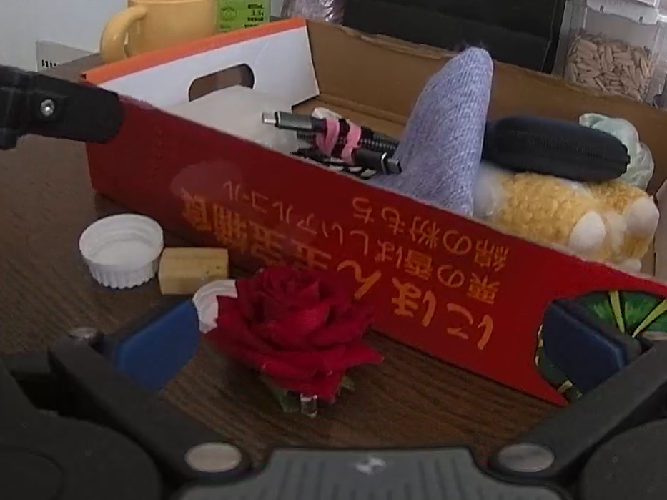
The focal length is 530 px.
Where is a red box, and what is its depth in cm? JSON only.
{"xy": [442, 267], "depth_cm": 18.4}
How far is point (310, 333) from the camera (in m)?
0.179
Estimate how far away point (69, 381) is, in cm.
7.1
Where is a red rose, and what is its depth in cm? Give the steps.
Position in the image: (299, 321)
Edges: (236, 288), (359, 366)
Size in the image = √((359 − 236)² + (366 − 288)²) = 146 px
Actual size ≈ 5.3 cm
Depth = focal length × actual size / size in the image = 530 × 5.3 / 146 = 19.2 cm
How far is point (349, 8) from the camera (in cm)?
64.0
